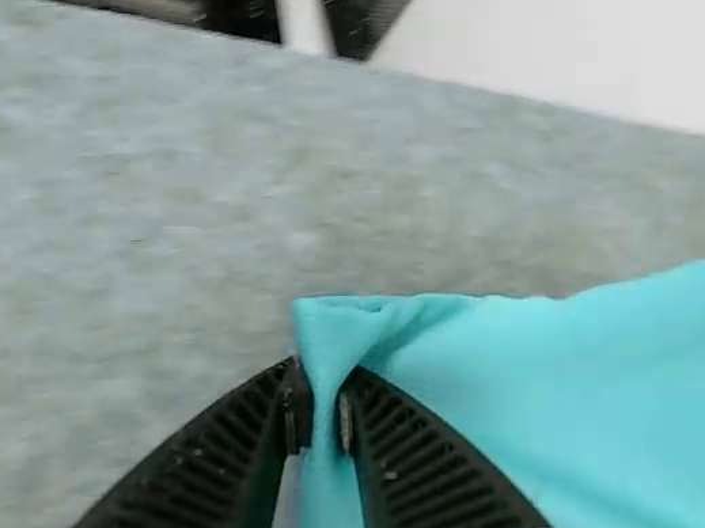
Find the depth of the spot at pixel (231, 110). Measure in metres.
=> 0.296 m
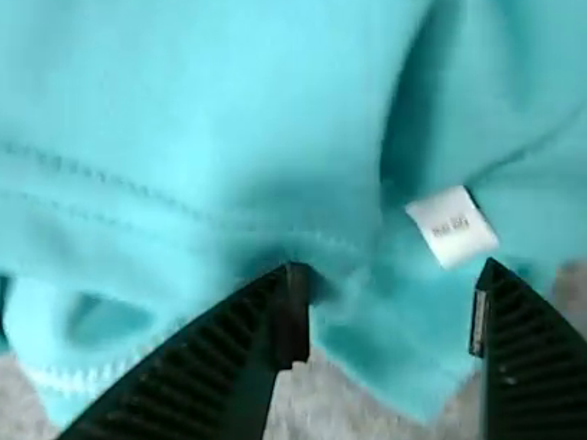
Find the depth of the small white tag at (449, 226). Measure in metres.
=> 0.133 m
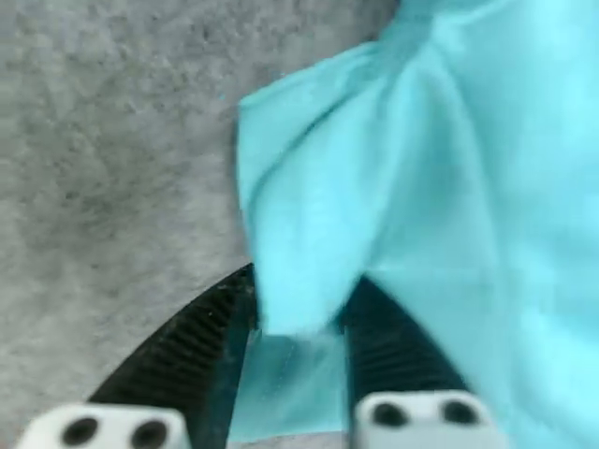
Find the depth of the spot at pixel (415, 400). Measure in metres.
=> 0.079 m
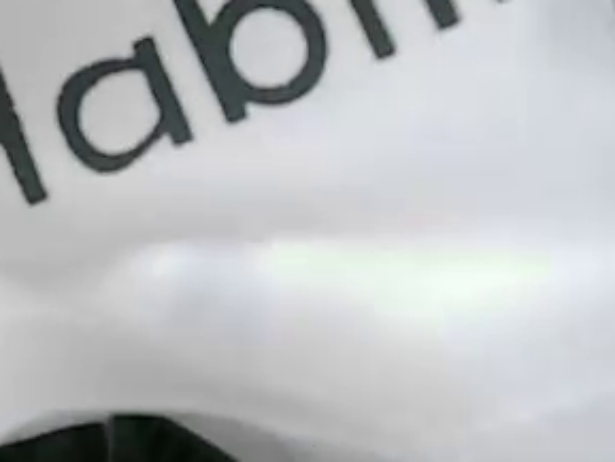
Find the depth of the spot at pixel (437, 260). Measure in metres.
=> 0.126 m
